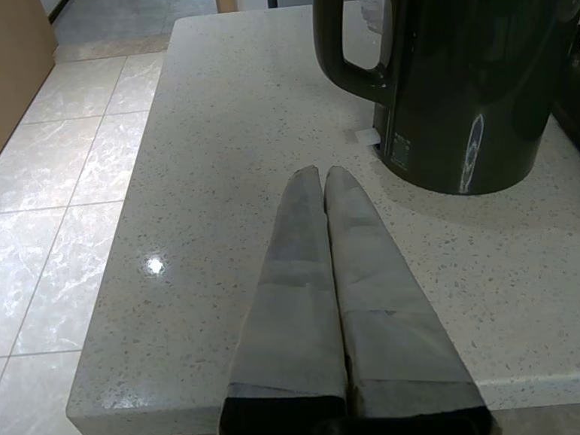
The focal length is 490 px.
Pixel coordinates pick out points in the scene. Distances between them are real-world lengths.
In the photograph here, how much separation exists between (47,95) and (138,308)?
2428mm

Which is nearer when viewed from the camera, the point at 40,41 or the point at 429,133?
the point at 429,133

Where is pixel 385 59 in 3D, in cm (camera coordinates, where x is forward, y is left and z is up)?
(37.6, -7.2, 11.9)

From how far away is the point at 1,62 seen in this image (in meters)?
2.12

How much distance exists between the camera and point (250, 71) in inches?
22.90

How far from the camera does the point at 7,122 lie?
211.1 centimetres

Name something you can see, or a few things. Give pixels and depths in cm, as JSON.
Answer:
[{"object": "kettle", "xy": [464, 60], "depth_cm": 33.2}]

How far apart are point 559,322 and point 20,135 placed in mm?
2294

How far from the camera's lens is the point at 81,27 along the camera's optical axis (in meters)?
3.09

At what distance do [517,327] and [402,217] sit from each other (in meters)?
0.12

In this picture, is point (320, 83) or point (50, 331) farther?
point (50, 331)

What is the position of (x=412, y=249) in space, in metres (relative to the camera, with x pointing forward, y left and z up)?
(0.367, -0.090, -0.024)

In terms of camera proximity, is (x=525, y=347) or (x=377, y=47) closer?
(x=525, y=347)

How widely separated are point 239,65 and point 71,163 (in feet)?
5.11

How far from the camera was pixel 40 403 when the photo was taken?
1.20 metres

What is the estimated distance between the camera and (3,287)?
1.46 metres

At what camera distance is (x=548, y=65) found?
339mm

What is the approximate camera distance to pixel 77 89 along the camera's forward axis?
2.44 m
